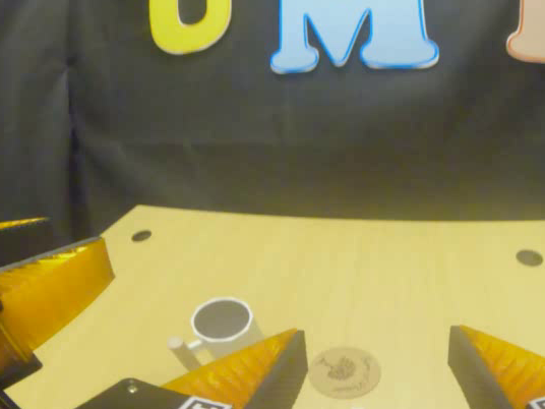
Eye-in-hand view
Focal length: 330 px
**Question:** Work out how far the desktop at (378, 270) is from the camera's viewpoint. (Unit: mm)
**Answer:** 635mm

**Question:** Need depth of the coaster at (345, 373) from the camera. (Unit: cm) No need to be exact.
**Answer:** 44cm

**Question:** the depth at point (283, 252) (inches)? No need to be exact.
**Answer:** 30in

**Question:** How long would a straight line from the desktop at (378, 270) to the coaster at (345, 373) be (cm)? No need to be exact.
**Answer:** 27cm

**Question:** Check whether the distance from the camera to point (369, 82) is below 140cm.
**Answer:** yes

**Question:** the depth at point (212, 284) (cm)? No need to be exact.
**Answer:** 69cm

